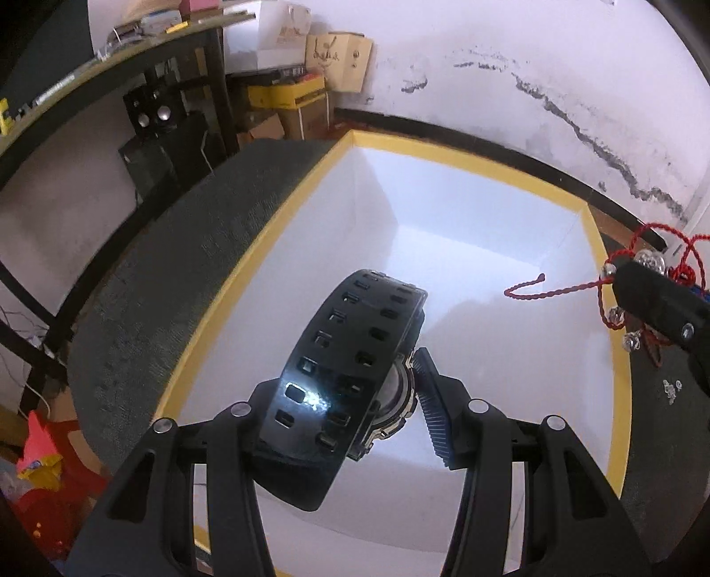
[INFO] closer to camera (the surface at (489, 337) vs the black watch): black watch
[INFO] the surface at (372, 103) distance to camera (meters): 1.299
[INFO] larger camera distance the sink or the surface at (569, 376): sink not visible
